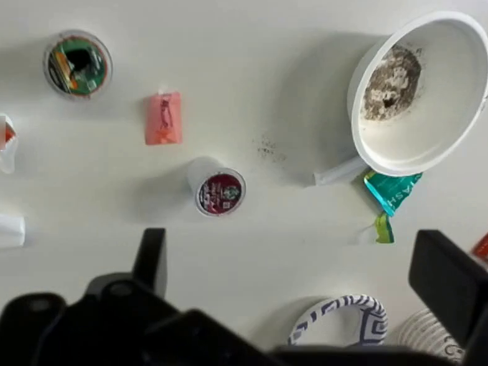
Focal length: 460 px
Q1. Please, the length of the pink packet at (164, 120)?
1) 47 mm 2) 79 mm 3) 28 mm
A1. 1

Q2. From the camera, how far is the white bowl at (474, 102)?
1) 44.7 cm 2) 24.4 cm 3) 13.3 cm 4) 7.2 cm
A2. 1

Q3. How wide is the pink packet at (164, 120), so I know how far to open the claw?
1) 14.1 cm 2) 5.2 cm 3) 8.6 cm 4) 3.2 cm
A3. 4

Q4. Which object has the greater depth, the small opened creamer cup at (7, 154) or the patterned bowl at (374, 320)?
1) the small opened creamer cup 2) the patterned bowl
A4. 2

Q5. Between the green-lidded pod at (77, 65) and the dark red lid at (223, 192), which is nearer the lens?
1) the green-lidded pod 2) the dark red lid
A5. 1

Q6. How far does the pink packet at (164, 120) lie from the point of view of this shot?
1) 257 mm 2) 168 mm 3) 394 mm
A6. 3

